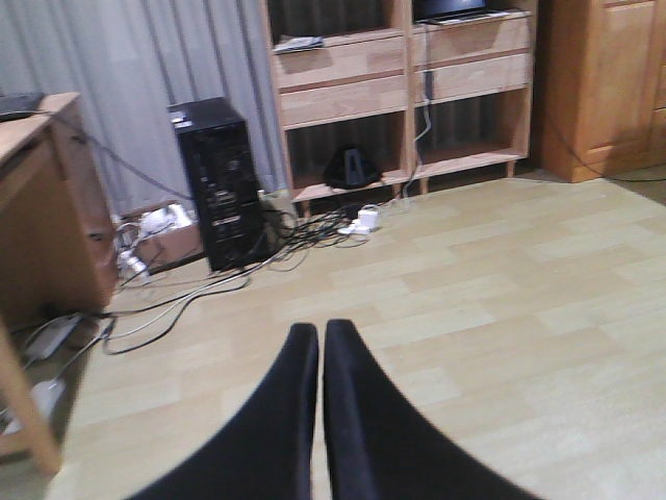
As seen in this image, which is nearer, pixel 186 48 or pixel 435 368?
pixel 435 368

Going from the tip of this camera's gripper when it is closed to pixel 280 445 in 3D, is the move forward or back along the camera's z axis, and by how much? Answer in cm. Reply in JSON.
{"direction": "back", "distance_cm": 5.1}

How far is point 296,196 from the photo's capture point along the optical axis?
94.58 inches

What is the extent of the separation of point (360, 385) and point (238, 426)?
0.071 feet

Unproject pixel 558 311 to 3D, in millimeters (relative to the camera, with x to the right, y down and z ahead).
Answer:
(729, 260, 1596)

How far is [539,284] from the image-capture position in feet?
5.70

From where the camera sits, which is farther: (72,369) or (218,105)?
(218,105)

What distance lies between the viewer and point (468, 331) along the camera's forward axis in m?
1.56

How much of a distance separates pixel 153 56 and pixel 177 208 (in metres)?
0.73

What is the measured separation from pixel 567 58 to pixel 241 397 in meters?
1.97

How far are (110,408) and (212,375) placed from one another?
286 millimetres

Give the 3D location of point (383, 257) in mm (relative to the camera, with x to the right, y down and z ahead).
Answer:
(245, 120, 2030)

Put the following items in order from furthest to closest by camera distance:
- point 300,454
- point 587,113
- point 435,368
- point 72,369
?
point 587,113 → point 72,369 → point 435,368 → point 300,454

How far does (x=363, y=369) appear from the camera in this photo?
3.65 inches

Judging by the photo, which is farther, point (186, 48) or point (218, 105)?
point (186, 48)

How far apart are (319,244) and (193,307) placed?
607 mm

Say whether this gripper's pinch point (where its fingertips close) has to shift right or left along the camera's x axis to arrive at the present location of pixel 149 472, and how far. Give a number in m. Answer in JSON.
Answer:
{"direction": "left", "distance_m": 0.411}

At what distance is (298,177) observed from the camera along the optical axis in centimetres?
260.1

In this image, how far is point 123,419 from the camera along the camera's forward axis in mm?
1407

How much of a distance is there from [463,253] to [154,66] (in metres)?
1.62

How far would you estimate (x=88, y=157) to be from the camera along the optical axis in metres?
2.00

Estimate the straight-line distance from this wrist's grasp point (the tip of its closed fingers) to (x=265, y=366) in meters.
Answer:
1.47

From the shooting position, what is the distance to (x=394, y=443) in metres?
0.07

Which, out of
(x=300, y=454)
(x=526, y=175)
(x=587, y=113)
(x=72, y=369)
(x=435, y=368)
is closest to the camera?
(x=300, y=454)

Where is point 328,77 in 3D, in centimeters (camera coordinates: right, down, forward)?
(2.9, -62.8, 215.9)

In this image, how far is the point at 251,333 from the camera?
1.69 metres

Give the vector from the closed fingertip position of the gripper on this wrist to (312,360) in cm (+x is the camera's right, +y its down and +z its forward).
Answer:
(-0.2, -0.5, -2.5)
